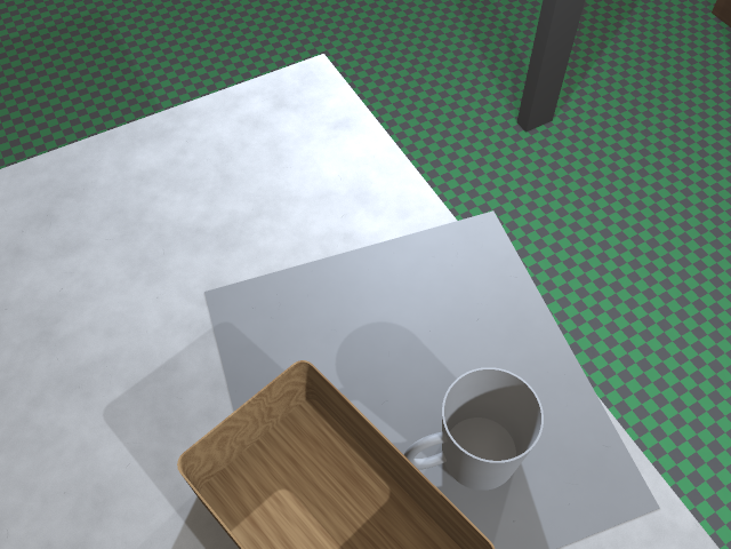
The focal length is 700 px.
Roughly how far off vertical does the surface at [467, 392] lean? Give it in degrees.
Roughly 4 deg.
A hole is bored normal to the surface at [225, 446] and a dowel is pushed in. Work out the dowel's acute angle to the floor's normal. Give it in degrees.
Roughly 90 deg.
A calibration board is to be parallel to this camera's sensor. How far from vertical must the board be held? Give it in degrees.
Roughly 56 deg.
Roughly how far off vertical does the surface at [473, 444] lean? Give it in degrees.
Roughly 90 deg.
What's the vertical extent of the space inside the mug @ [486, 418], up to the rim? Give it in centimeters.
Roughly 9.7cm.
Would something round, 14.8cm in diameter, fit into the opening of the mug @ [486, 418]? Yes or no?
No.
